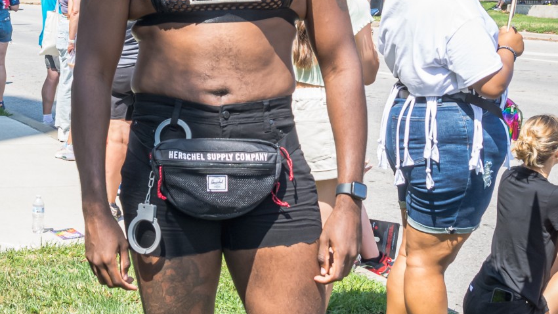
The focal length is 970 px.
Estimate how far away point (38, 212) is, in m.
6.773
